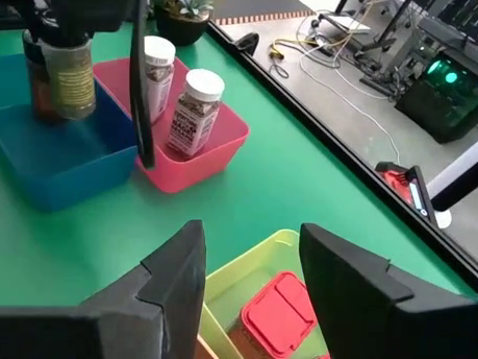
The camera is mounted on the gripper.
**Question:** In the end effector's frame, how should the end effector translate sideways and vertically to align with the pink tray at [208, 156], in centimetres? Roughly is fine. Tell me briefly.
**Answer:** Go 3 cm left and 6 cm down.

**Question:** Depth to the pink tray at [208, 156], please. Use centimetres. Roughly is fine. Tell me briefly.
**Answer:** The camera is 38 cm from the pink tray at [208, 156].

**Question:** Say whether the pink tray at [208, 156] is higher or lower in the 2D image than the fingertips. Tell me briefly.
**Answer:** In the 2D image, the pink tray at [208, 156] appears higher than the fingertips.

